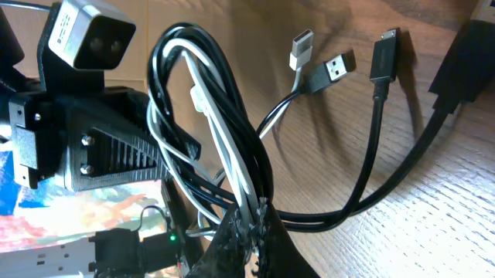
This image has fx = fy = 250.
Q1. Judging by the image, how wide do you think the black USB plug seen at (384,64) is in centimeters? A rough figure will do.
A1. 1cm

Q2. How long does the black USB plug seen at (384,64) measure from end to end?
[A] 2cm [B] 3cm [C] 5cm
A2. [B]

Q3. The black USB plug seen at (384,64) — depth?
[A] 12cm [B] 21cm
A3. [A]

